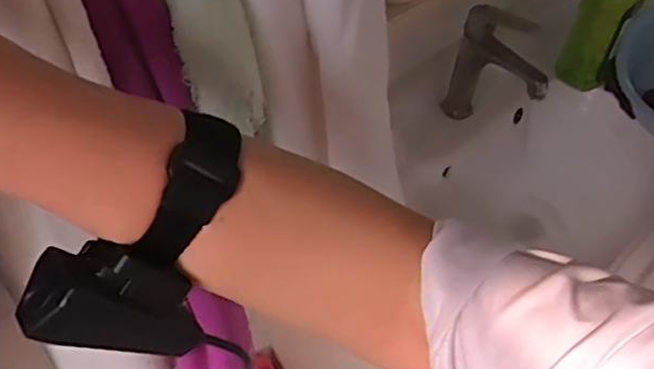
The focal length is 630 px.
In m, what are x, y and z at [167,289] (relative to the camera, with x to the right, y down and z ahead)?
(-0.065, 0.043, 0.256)

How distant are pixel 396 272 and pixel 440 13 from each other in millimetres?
751

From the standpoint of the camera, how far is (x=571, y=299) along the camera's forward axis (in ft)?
0.827

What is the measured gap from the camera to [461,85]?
3.425 feet

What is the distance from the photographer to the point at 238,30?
13.90 inches

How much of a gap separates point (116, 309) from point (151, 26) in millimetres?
158

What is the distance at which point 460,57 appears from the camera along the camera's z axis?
100.0cm

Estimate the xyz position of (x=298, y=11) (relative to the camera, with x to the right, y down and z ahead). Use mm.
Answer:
(-18, -108, 392)

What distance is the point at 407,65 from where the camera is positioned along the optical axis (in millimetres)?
1061

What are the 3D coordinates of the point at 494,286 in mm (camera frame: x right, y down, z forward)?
(73, 44, 271)

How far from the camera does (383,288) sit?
28.0 centimetres

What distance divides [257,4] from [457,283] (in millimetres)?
196

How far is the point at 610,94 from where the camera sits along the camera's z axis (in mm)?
1150

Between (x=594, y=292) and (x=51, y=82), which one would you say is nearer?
(x=51, y=82)

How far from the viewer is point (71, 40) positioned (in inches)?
11.92

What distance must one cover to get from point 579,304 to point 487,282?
0.039 meters

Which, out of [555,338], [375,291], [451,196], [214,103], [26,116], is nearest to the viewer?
[26,116]

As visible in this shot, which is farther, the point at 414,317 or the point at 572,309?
the point at 414,317

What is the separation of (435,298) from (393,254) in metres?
0.028

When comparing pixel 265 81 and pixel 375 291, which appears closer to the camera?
pixel 375 291

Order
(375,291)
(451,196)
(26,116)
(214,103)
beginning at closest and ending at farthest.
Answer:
1. (26,116)
2. (375,291)
3. (214,103)
4. (451,196)

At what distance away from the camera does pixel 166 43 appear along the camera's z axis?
338 millimetres
